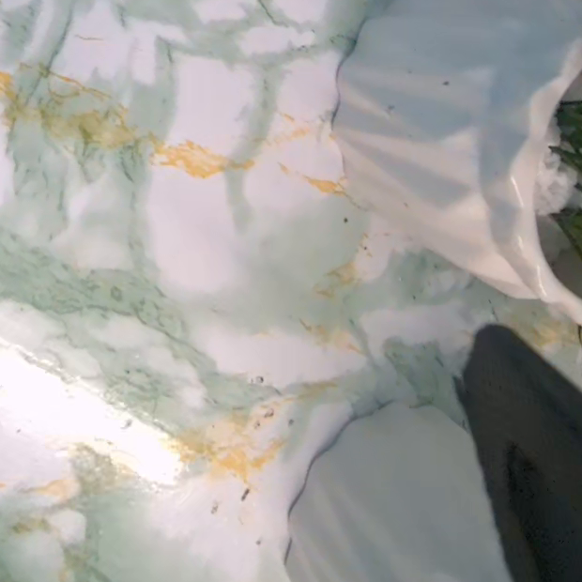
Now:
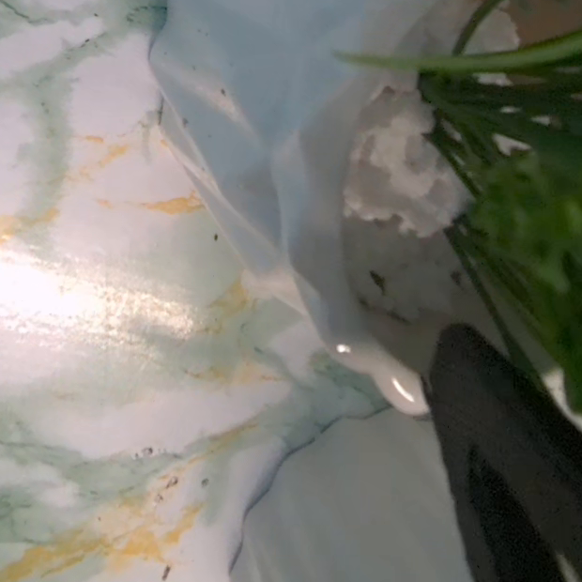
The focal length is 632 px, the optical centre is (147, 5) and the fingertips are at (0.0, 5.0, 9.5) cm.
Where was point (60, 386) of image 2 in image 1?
[217, 302]
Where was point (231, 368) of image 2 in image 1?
[331, 330]
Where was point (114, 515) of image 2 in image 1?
[223, 427]
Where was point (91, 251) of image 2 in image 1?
[265, 202]
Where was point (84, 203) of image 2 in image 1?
[270, 163]
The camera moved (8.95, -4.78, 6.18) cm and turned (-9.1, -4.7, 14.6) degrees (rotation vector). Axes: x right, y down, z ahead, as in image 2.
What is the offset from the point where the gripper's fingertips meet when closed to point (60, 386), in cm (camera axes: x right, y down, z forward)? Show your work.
Match in image 1: (217, 302)
Lens distortion: small
Without the rotation = (217, 302) rotated by (9.1, 4.7, -14.6) degrees = (322, 160)
Shift in x = 322 − 60 = 262 px
Pixels from centre = 322 − 147 = 175 px
Depth = (focal length × move right − pixels from centre × move ahead) ÷ shift = (632 × 8.95 − 175 × 6.18) ÷ 262 = (5656.4 − 1081.5) ÷ 262 = 4574.9 ÷ 262 = 17.5 cm
Right of the camera ≈ -2.4 cm
Down from the camera ≈ 9.9 cm
From the fingertips = (right, down, depth) − fingertips = (-2.4, 9.9, 17.5) − (0.0, 5.0, 9.5) = (-2.4, 4.9, 8.0) cm
Between the fingers? no
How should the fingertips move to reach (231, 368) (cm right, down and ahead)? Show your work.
Match in image 1: (331, 330)
Lens distortion: small
Without the rotation = (331, 330) rotated by (9.1, 4.7, -14.6) degrees = (438, 161)
Shift in x = 438 − 231 = 207 px
Pixels from centre = 438 − 147 = 291 px
Depth = (focal length × move right − pixels from centre × move ahead) ÷ shift = (632 × 8.95 − 291 × 6.18) ÷ 207 = (5656.4 − 1798.38) ÷ 207 = 3858.02 ÷ 207 = 18.6 cm
Right of the camera ≈ 2.5 cm
Down from the camera ≈ 10.1 cm
From the fingertips = (right, down, depth) − fingertips = (2.5, 10.1, 18.6) − (0.0, 5.0, 9.5) = (2.5, 5.1, 9.1) cm
Between the fingers? no
